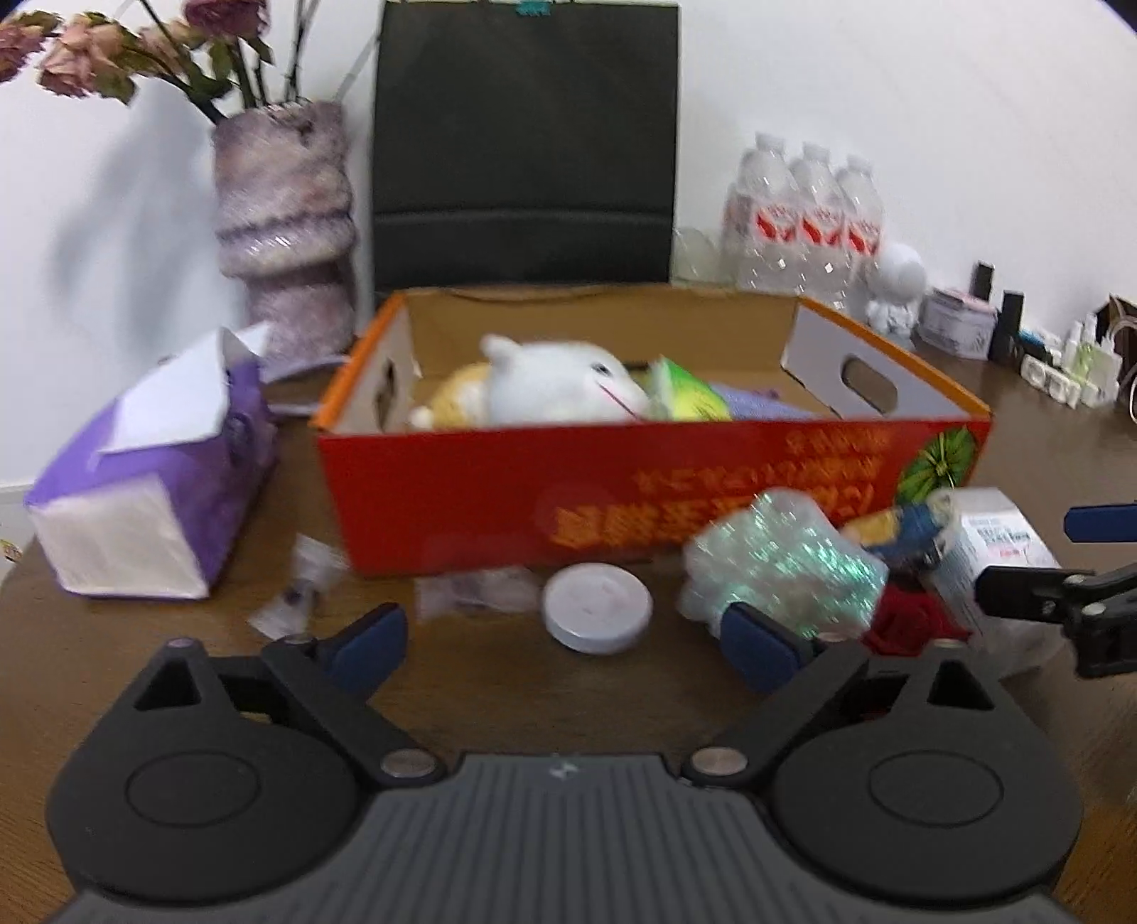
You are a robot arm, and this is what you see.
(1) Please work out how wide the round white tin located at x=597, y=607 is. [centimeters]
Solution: Approximately 4 centimeters.
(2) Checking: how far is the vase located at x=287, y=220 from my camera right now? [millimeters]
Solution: Approximately 346 millimeters.
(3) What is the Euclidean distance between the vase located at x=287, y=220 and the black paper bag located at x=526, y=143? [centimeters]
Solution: Approximately 20 centimeters.
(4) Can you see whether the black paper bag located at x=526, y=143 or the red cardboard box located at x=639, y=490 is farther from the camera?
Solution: The black paper bag.
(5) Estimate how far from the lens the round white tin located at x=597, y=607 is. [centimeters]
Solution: Approximately 19 centimeters.
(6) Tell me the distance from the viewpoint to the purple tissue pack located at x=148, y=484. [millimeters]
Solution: Approximately 158 millimeters.
